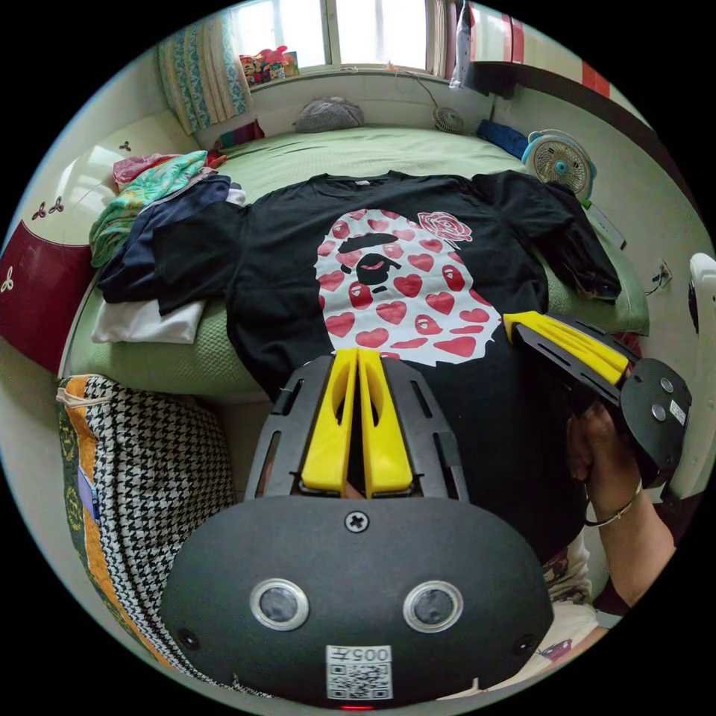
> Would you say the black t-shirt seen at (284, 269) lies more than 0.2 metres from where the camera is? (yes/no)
Yes
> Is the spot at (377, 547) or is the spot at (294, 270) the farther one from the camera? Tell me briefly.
the spot at (294, 270)
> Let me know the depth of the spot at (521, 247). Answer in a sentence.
It's about 0.288 metres away.
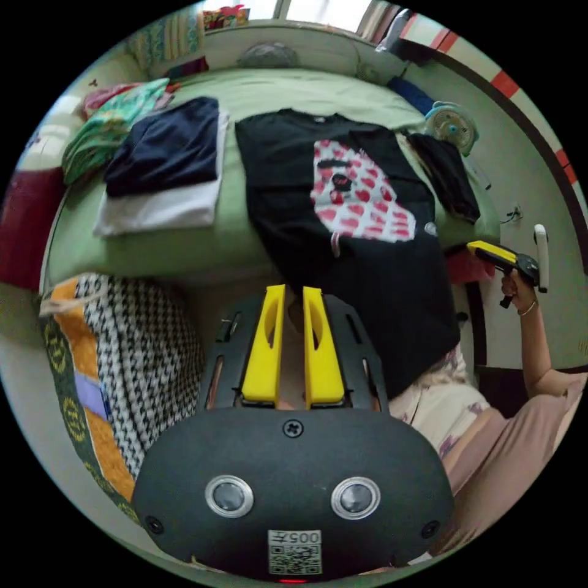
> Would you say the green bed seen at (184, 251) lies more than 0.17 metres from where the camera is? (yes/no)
Yes
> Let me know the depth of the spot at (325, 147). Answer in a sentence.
It's about 0.344 metres away.
